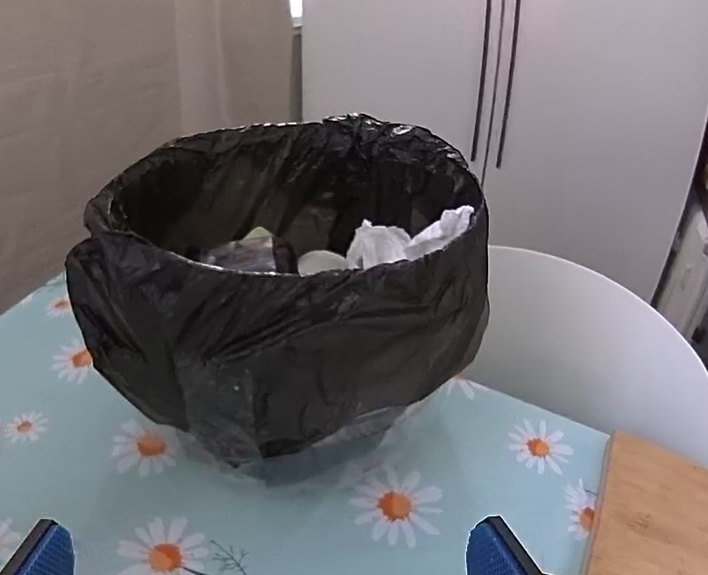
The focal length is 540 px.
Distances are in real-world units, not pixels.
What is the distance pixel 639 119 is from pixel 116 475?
1.215 meters

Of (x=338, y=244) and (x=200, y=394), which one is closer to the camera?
(x=200, y=394)

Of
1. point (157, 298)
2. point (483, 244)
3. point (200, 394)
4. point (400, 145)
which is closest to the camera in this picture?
point (157, 298)

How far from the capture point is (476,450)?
1.289 ft

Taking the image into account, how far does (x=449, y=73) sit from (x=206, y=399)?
1.147 m

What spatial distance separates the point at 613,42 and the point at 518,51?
0.740 ft

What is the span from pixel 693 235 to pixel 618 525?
38.80 inches

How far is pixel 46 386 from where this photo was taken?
1.346 feet

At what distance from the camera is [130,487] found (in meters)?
0.336

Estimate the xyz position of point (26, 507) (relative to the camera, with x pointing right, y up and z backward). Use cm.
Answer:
(-23.0, -15.1, -30.7)

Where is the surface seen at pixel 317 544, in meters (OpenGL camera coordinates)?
(-0.020, -0.162, -0.315)

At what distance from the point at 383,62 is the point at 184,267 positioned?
1.177m

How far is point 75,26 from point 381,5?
0.740m

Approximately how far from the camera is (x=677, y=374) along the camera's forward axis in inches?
17.06

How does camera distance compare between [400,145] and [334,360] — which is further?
[400,145]

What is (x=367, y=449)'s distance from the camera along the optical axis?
1.230 feet

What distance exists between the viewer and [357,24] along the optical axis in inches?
48.53

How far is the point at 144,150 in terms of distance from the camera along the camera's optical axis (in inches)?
36.38

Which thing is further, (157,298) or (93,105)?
(93,105)

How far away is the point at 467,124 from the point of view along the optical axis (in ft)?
4.116

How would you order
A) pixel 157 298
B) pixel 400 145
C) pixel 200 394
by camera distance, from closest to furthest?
pixel 157 298
pixel 200 394
pixel 400 145

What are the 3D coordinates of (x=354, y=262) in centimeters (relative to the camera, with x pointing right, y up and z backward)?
(0.1, 1.7, -37.8)

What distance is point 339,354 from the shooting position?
0.246 metres
